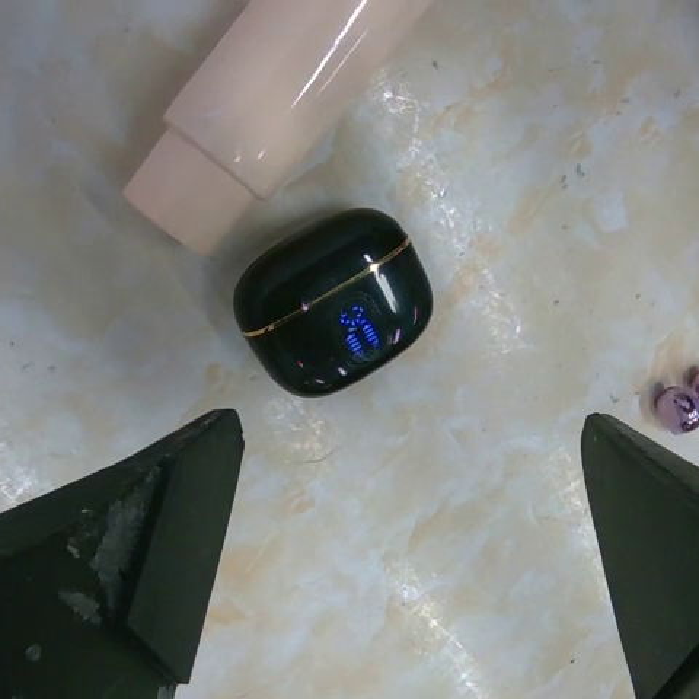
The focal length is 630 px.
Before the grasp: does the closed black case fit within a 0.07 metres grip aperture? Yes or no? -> Yes
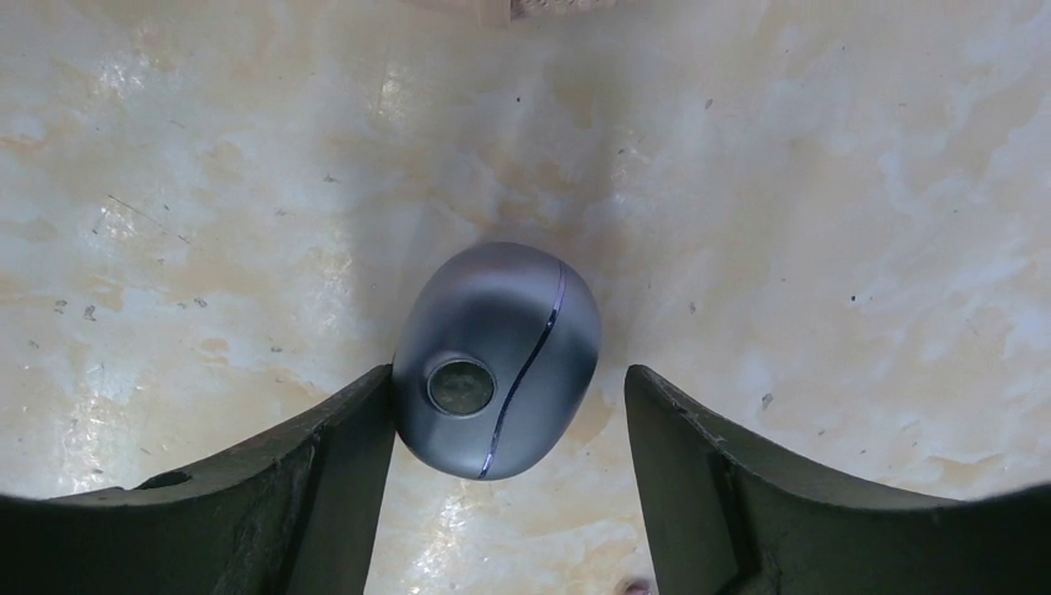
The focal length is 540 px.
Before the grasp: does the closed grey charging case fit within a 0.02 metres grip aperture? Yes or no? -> No
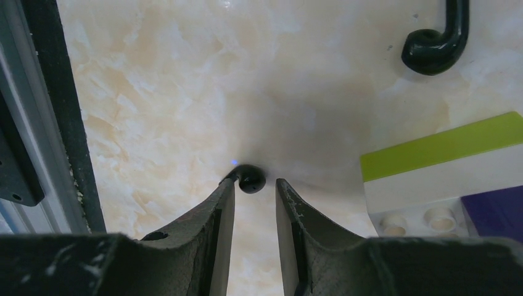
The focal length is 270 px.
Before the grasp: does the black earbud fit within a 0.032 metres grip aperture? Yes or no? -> Yes
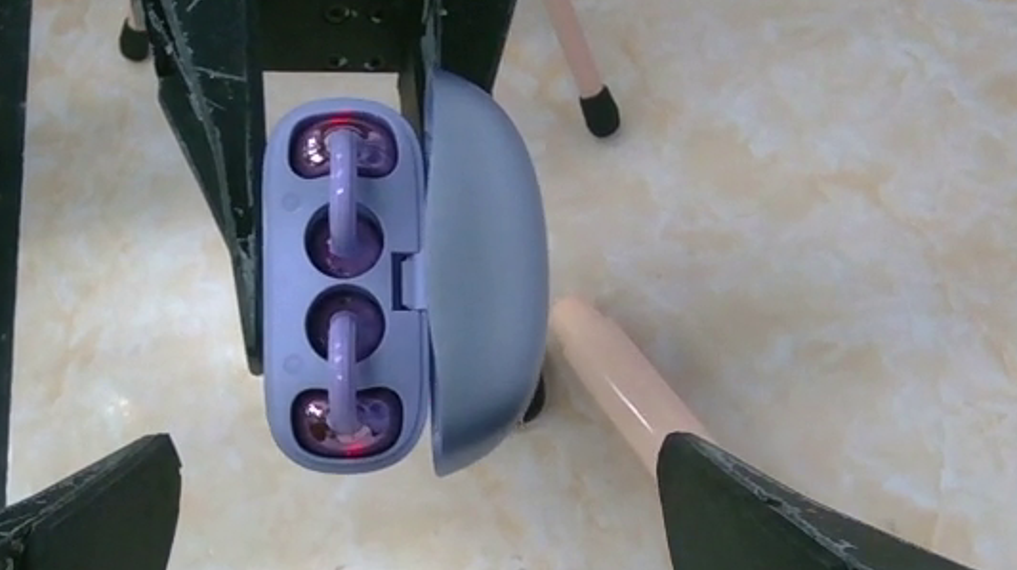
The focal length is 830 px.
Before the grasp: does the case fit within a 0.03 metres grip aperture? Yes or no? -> No
